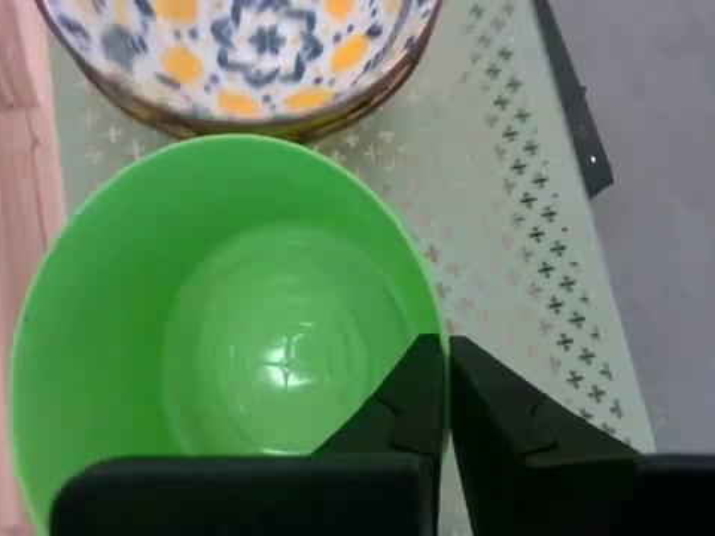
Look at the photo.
The depth of the surface at (316,298) is 0.151 meters.
The green bowl at pixel (224,328) appears at a camera distance of 0.156 meters.
The range from the camera to the surface at (255,439) is 0.151 meters.
Of the pair the surface at (304,258) and the surface at (520,425), the one farther out is the surface at (304,258).
The surface at (528,32) appears at a camera distance of 0.229 meters.
The depth offset of the surface at (712,367) relative to the surface at (362,331) is 1.005 meters.
